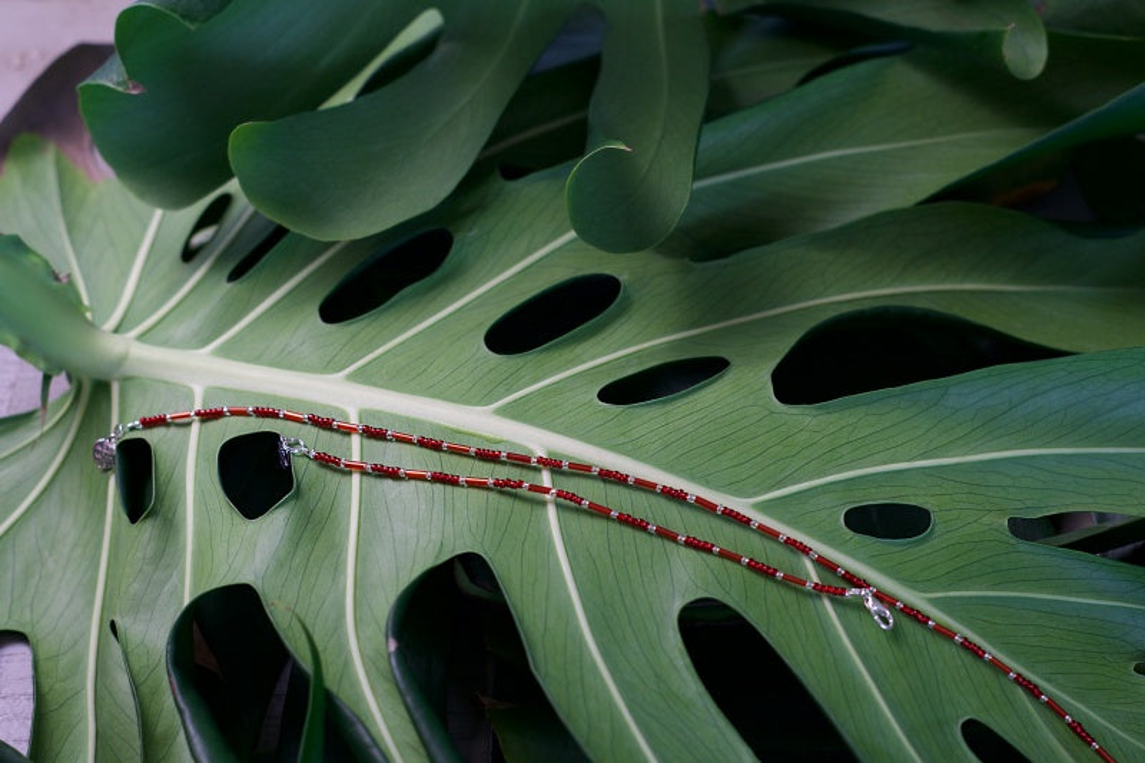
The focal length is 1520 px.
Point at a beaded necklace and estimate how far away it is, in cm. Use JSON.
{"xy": [571, 498], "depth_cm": 40.4}
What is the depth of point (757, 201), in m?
0.46
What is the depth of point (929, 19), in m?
0.47
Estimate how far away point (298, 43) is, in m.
0.43
